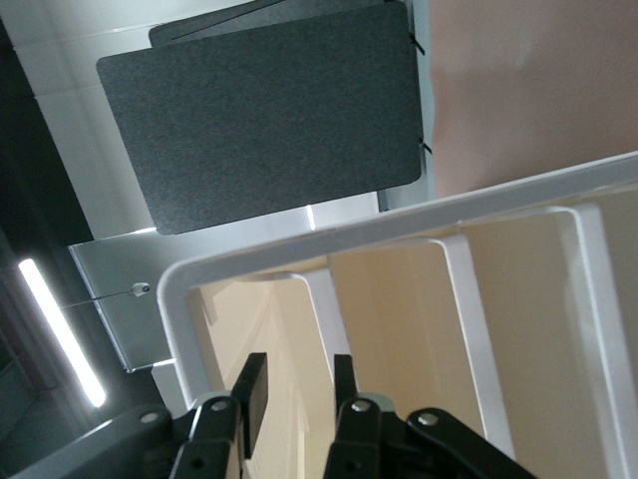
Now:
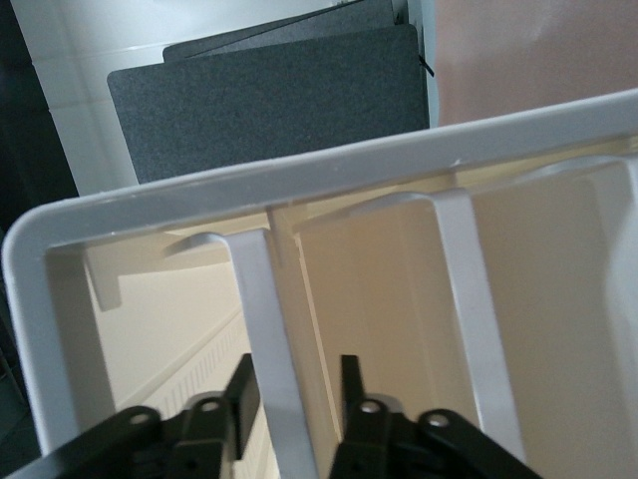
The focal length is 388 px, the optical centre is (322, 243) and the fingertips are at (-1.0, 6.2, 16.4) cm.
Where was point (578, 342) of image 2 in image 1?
[546, 333]
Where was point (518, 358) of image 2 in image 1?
[503, 346]
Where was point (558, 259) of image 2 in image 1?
[532, 274]
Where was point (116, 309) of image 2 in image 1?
[214, 322]
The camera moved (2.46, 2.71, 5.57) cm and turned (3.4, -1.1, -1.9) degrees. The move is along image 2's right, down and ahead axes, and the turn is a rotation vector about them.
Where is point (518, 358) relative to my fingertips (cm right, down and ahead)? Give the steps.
Same point in image 1: (503, 346)
Lens distortion: small
Corrected for the turn = (503, 346) rotated by (-3.4, 1.1, 1.9) degrees = (512, 378)
Disparity in y = 378 − 358 = 20 px
Pixels from centre = 378 − 243 = 135 px
Depth = (focal length × move down − pixels from centre × move ahead) ÷ disparity = (388 × 2.71 − 135 × 5.57) ÷ 20 = (1051.48 − 751.95) ÷ 20 = 299.53 ÷ 20 = 15.0 cm
Right of the camera = (x − centre x) × depth ÷ focal length = (518 − 322) × 15.0 ÷ 388 = 7.6 cm
Down from the camera = (y − centre y) × depth ÷ focal length = (358 − 243) × 15.0 ÷ 388 = 4.4 cm
Offset = (right, down, depth) − fingertips = (7.6, 4.4, 15.0) − (-1.0, 6.2, 16.4) = (8.6, -1.8, -1.4) cm
Between the fingers? no
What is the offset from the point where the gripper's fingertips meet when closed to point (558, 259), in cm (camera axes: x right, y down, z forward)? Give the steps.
Same point in image 1: (532, 274)
Lens distortion: small
Corrected for the turn = (532, 274) rotated by (-3.4, 1.1, 1.9) degrees = (542, 305)
Disparity in y = 305 − 259 = 46 px
Pixels from centre = 305 − 243 = 62 px
Depth = (focal length × move down − pixels from centre × move ahead) ÷ disparity = (388 × 2.71 − 62 × 5.57) ÷ 46 = (1051.48 − 345.34) ÷ 46 = 706.14 ÷ 46 = 15.4 cm
Right of the camera = (x − centre x) × depth ÷ focal length = (558 − 322) × 15.4 ÷ 388 = 9.4 cm
Down from the camera = (y − centre y) × depth ÷ focal length = (259 − 243) × 15.4 ÷ 388 = 0.6 cm
Offset = (right, down, depth) − fingertips = (9.4, 0.6, 15.4) − (-1.0, 6.2, 16.4) = (10.4, -5.6, -1.0) cm
Between the fingers? no
